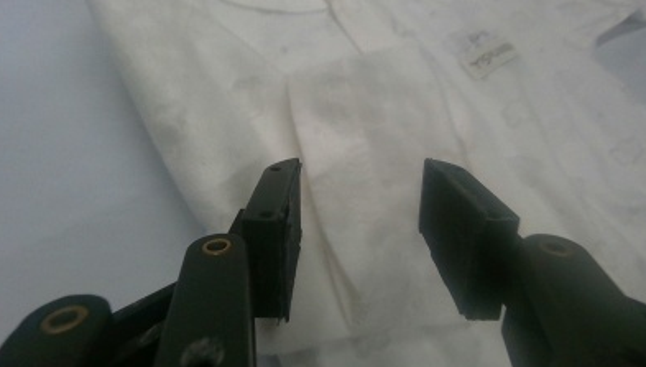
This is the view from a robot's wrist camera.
Query: Work out how far the point at (595, 140) is from the camera's viewpoint.
Result: 7.1 in.
Query: Where along the depth axis is the point at (117, 91), counting from the camera?
Result: 4.9 in.
Query: Need the closer of the point at (579, 269) and the point at (314, 227) to the camera.
Result: The point at (579, 269).
Query: What distance is the point at (525, 283) from the camera at?
Result: 2.6 in.
Query: Is the point at (4, 260) at a shallower depth than the point at (447, 306)? (Y/N)
Result: Y.
